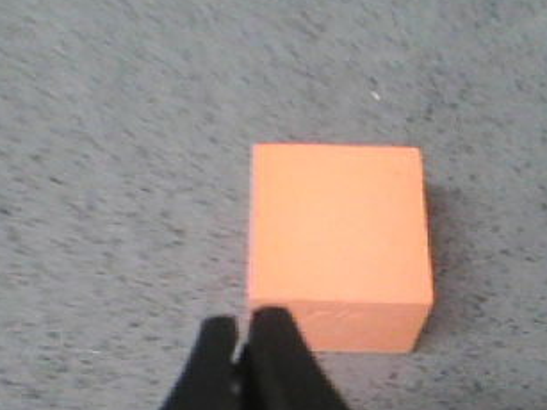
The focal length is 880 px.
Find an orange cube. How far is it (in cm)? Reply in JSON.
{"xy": [337, 246], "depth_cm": 30.1}
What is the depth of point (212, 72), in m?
0.41
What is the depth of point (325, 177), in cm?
31.5
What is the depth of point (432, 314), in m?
0.35
